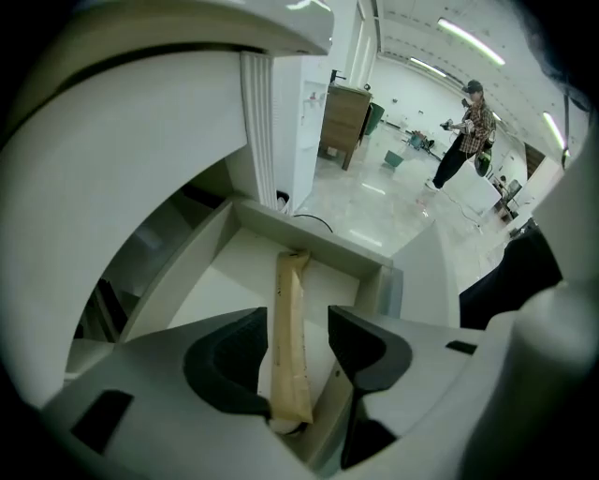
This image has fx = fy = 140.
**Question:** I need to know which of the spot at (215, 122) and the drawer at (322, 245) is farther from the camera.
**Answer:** The drawer at (322, 245).

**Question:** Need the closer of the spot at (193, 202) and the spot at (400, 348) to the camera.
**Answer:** The spot at (400, 348).

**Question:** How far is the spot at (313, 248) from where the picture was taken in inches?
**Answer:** 7.3 in.

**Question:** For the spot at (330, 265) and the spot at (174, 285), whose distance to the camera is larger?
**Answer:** The spot at (330, 265).

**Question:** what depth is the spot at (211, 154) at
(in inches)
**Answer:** 3.8 in.

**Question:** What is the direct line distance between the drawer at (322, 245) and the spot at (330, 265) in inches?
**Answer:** 1.8 in.

